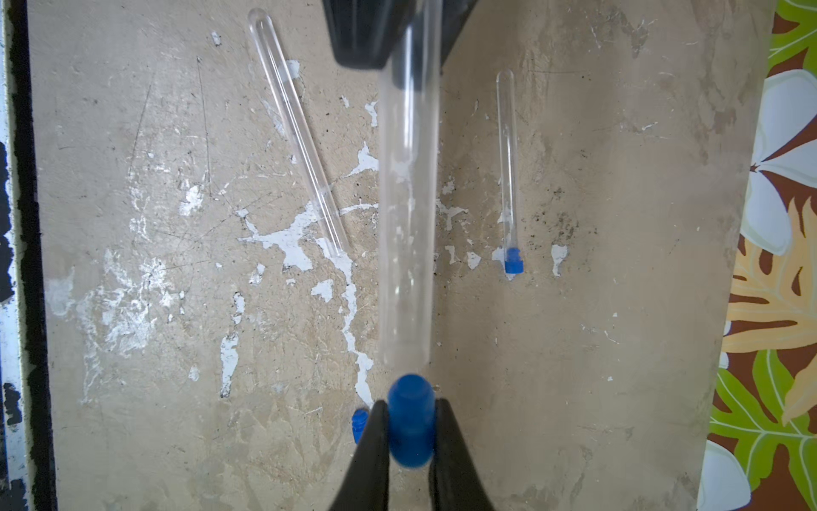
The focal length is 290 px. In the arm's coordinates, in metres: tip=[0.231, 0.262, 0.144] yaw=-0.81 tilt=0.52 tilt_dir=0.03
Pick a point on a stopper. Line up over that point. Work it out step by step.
Stopper: at (410, 425)
Where the gripper would land: (408, 418)
Offset right in the picture ≈ -0.006 m
Offset up in the picture ≈ 0.008 m (as if seen from straight overhead; perspective puts the point's pixel below the landing spot)
Picture right, in the arm's axes = (cos(yaw), sin(yaw)) = (cos(-0.81), sin(-0.81)) = (0.689, -0.724)
Picture up, in the arm's axes = (-sin(yaw), cos(yaw)) = (0.724, 0.689)
Move = offset right × picture right + offset up × picture up = -0.006 × (0.689, -0.724) + 0.008 × (0.724, 0.689) = (0.002, 0.010) m
Target = tip + move = (0.231, 0.262) + (0.002, 0.010) = (0.233, 0.272) m
Distance to move = √(0.002² + 0.010²) = 0.010 m
Lined up before the move (within 0.02 m)? 0.010 < 0.02, so yes
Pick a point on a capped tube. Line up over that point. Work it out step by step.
Capped tube: at (508, 168)
Where the gripper would land: (408, 418)
Offset right in the picture ≈ 0.143 m
Offset up in the picture ≈ 0.110 m
Picture right, in the arm's axes = (cos(yaw), sin(yaw)) = (cos(-0.81), sin(-0.81)) = (0.689, -0.724)
Picture up, in the arm's axes = (-sin(yaw), cos(yaw)) = (0.724, 0.689)
Move = offset right × picture right + offset up × picture up = 0.143 × (0.689, -0.724) + 0.110 × (0.724, 0.689) = (0.178, -0.028) m
Target = tip + move = (0.231, 0.262) + (0.178, -0.028) = (0.409, 0.234) m
Distance to move = √(0.178² + (-0.028)²) = 0.180 m
Lined up before the move (within 0.02 m)? 0.180 ≥ 0.02, so no
